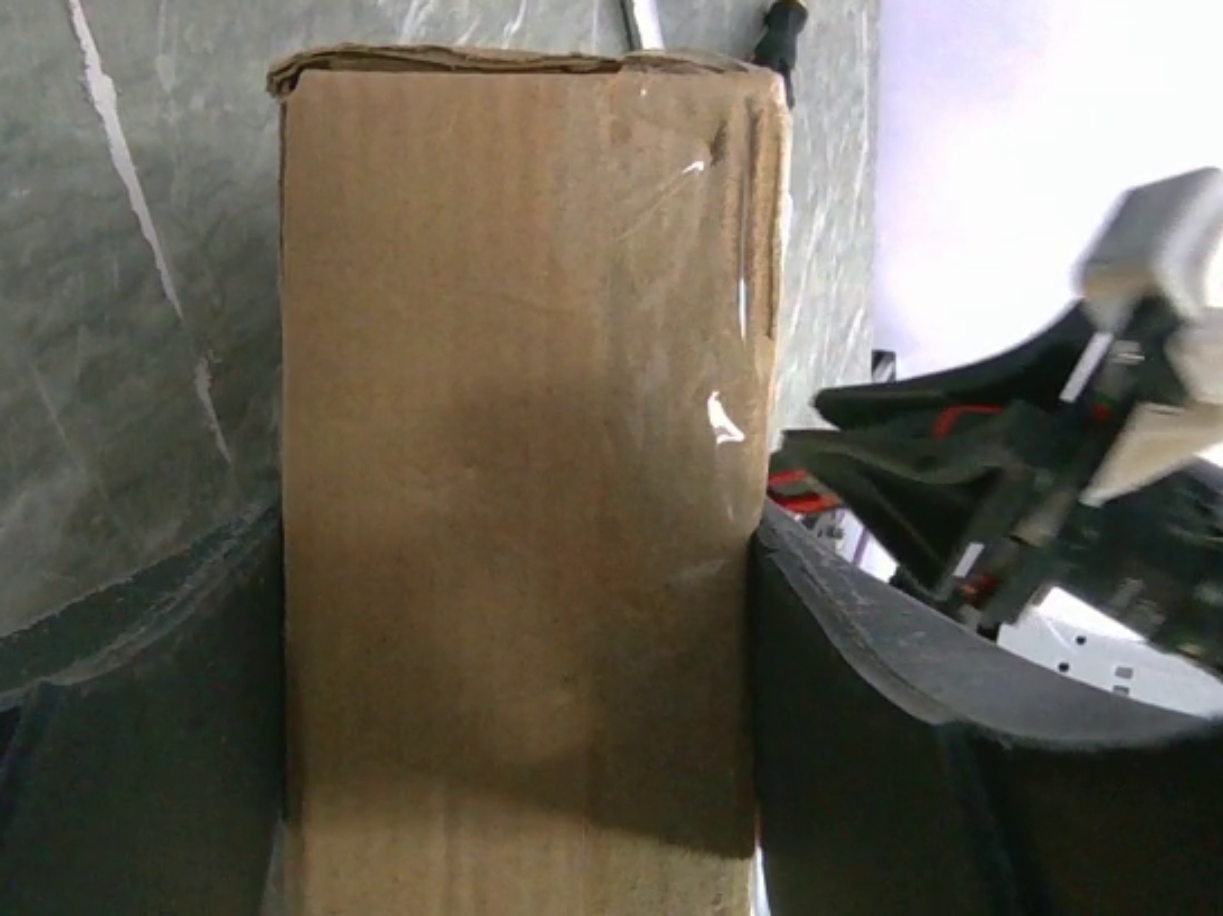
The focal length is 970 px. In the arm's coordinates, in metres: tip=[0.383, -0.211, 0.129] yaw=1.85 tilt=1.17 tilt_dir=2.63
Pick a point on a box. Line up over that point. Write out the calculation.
Box: at (534, 193)
Where the gripper would land: (86, 412)
Error right in the picture ≈ -0.021 m, after correcting for the viewing angle (in raw pixels, the point is right of the landing spot)
Error up in the picture ≈ 0.046 m
Picture right, in the arm's axes = (cos(yaw), sin(yaw)) = (cos(1.85), sin(1.85)) = (-0.276, 0.961)
Picture up, in the arm's axes = (-sin(yaw), cos(yaw)) = (-0.961, -0.276)
Move = error right * picture right + error up * picture up = -0.021 * (-0.276, 0.961) + 0.046 * (-0.961, -0.276) = (-0.038, -0.033) m
New position = tip + move = (0.383, -0.211) + (-0.038, -0.033) = (0.345, -0.244) m
Distance to move = sqrt((-0.038)^2 + (-0.033)^2) = 0.050 m
Lined up to begin with (within 0.02 m)? 0.050 >= 0.02, so no
